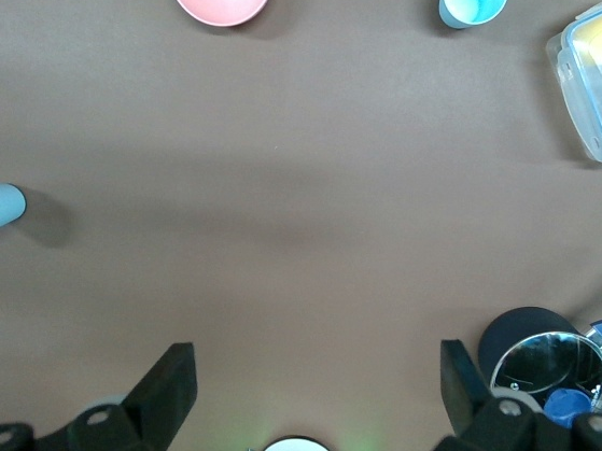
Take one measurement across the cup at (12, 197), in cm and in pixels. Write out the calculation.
True size ≈ 5.3 cm
Edge pixels: (12, 185), (12, 221)
Size in the image = 221 − 185 = 36 px
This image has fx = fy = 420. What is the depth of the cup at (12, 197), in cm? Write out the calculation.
Depth = focal length × true size ÷ size in the image = 420 × 5.3 ÷ 36 = 61.8 cm
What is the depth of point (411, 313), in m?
0.651
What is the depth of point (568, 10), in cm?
55.6
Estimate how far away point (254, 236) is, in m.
0.633
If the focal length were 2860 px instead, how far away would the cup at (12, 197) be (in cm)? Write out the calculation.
Depth = focal length × true size ÷ size in the image = 2860 × 5.3 ÷ 36 = 421.1 cm
